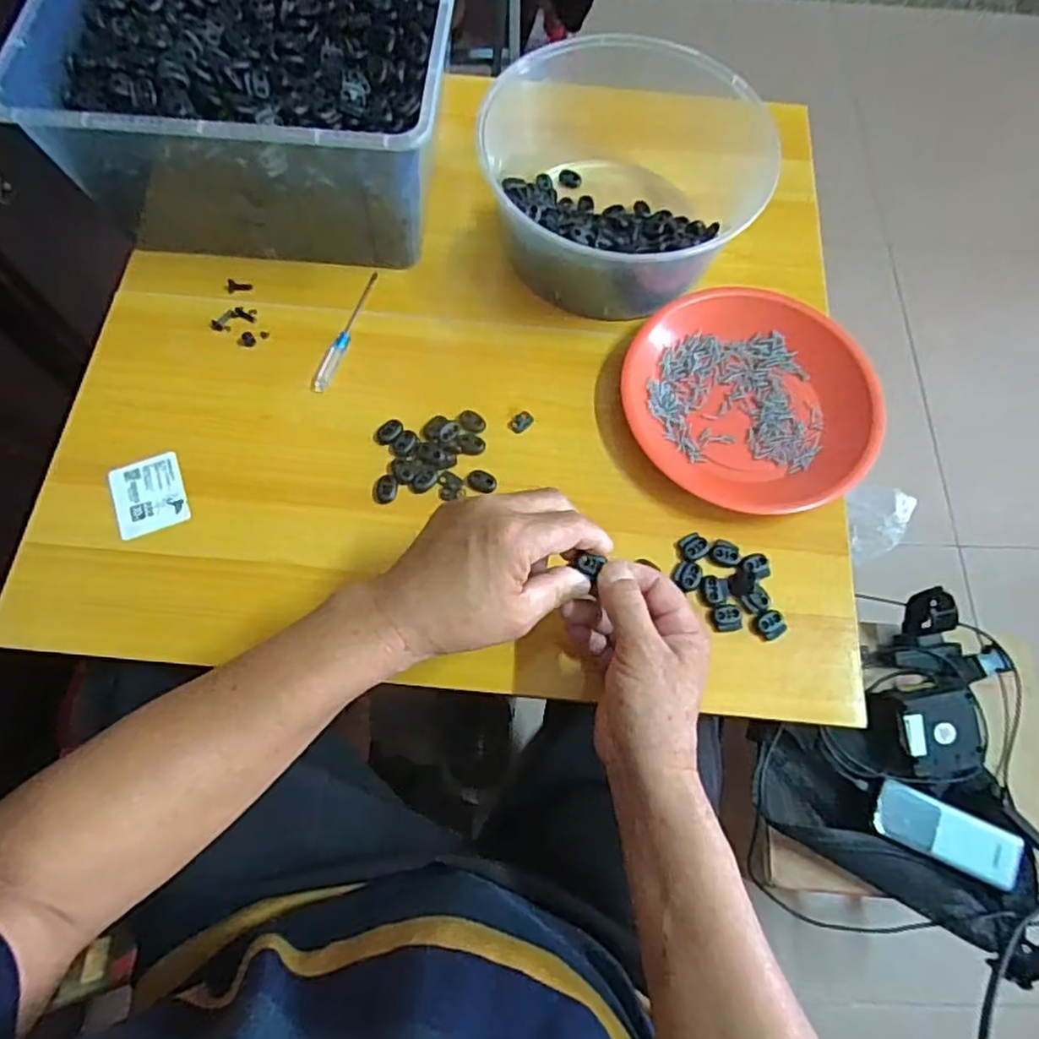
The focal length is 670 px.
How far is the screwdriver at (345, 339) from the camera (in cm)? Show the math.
Opposite edges: (377, 272), (315, 392)
Actual span across the line of sight: about 11.0 cm
Apparent span = sqrt((377 - 315)^2 + (392 - 272)^2) = 135 px
Distance = focal length * actual span / apparent span = 670 * 11.0 / 135 = 54.6 cm
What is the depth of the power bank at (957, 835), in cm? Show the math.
Opposite edges: (876, 802), (1019, 868)
Actual span across the line of sight: about 14.8 cm
Apparent span = sqrt((1019 - 876)^2 + (868 - 802)^2) = 157 px
Distance = focal length * actual span / apparent span = 670 * 14.8 / 157 = 63.2 cm
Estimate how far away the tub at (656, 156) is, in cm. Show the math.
Opposite edges: (479, 164), (780, 164)
Actual span across the line of sight: about 24.6 cm
Apparent span = 780 - 479 = 301 px
Distance = focal length * actual span / apparent span = 670 * 24.6 / 301 = 54.8 cm
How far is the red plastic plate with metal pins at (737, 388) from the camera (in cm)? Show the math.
Opposite edges: (621, 401), (883, 401)
Actual span across the line of sight: about 20.4 cm
Apparent span = 883 - 621 = 262 px
Distance = focal length * actual span / apparent span = 670 * 20.4 / 262 = 52.2 cm
